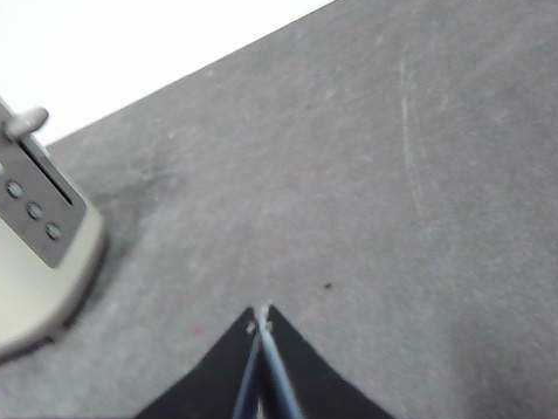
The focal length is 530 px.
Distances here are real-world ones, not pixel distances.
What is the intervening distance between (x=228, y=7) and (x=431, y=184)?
0.491 m

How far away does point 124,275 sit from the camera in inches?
16.55

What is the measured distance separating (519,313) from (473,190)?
9.4 centimetres

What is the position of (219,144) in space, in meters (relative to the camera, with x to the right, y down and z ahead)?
(-0.061, -0.066, 0.535)

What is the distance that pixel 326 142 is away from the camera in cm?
43.6

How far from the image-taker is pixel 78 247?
0.412m

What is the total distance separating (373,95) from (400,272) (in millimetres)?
216

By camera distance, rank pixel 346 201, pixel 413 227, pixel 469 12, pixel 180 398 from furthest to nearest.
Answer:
pixel 469 12 → pixel 346 201 → pixel 413 227 → pixel 180 398

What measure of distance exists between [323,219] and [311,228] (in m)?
0.011

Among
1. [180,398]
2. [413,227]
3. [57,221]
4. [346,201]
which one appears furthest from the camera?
[57,221]

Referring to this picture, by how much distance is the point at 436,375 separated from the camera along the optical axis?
236mm

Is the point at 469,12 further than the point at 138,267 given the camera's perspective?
Yes

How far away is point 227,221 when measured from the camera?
413 mm

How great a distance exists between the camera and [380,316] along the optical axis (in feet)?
0.899

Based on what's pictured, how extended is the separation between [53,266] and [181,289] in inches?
3.85

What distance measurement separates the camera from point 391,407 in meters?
0.233

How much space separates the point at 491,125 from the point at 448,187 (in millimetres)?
62

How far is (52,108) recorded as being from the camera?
0.800 m

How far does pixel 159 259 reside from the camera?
41.6cm

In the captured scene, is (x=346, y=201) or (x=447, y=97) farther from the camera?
(x=447, y=97)

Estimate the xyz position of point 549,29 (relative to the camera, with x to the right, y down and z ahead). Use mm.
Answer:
(204, -136, 411)

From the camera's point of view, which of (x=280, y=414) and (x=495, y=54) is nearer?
(x=280, y=414)

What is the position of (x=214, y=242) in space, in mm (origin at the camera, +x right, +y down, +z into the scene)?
(-49, 25, 397)
